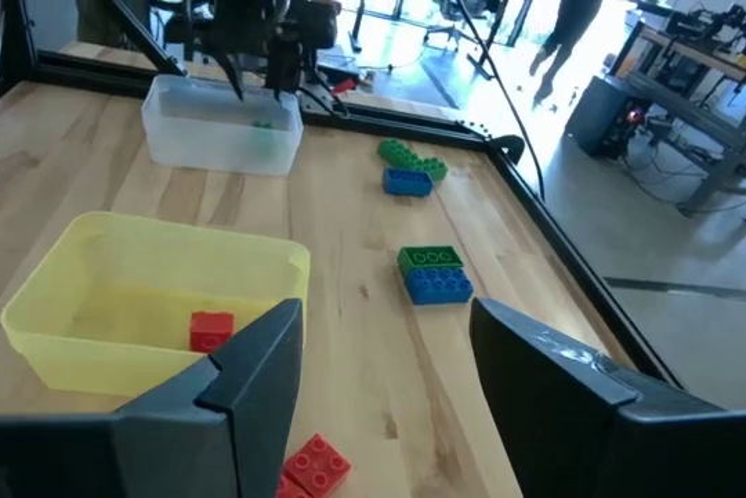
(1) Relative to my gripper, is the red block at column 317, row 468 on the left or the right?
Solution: left
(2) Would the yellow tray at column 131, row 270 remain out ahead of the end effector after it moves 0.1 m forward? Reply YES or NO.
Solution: YES
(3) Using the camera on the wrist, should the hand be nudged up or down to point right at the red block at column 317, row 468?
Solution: down
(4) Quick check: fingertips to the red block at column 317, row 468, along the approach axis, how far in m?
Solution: 0.125 m
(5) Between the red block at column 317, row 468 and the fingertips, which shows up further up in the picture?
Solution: the fingertips
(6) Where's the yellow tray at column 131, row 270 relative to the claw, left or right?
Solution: left
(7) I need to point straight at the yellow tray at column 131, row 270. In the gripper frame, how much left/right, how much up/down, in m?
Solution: 0.201 m to the left; 0.098 m down
